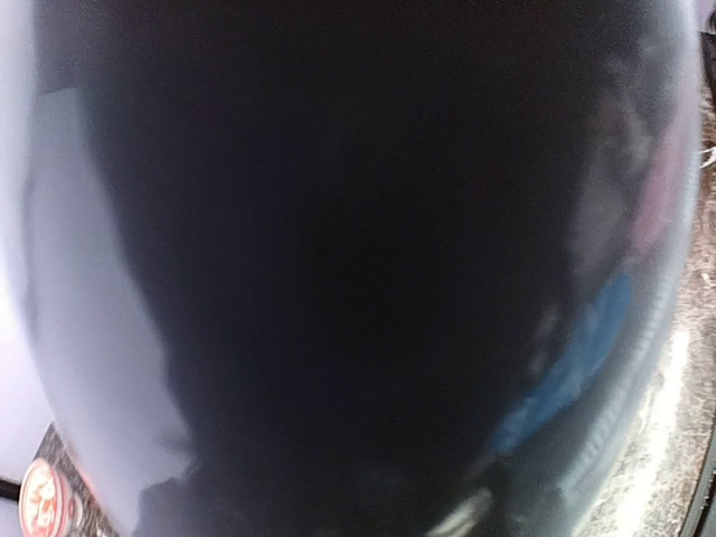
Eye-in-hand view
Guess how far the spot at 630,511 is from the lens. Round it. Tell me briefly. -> The spot at 630,511 sits about 17 cm away.
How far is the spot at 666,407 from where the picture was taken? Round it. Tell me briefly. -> 20 cm.
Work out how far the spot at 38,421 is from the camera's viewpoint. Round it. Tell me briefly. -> 46 cm from the camera.
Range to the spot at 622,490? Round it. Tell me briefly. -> Estimated at 18 cm.
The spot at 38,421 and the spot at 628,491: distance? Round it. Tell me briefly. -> I get 77 cm.
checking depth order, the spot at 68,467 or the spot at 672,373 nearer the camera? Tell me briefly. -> Going with the spot at 672,373.
